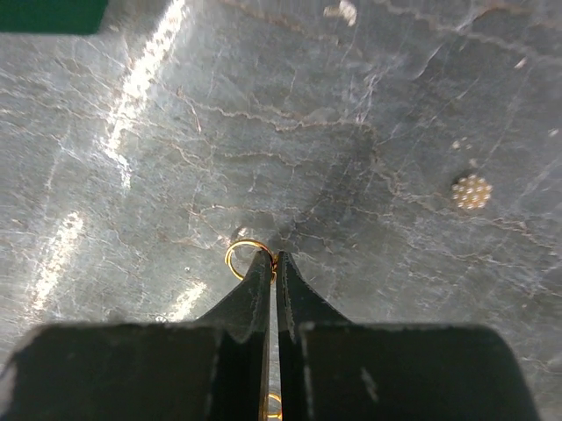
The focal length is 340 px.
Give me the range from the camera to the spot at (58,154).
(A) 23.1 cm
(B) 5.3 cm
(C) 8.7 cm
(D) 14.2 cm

D

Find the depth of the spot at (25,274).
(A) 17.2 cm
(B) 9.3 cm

A

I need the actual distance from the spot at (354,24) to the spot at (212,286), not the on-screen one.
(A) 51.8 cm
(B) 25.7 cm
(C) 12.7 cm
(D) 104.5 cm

C

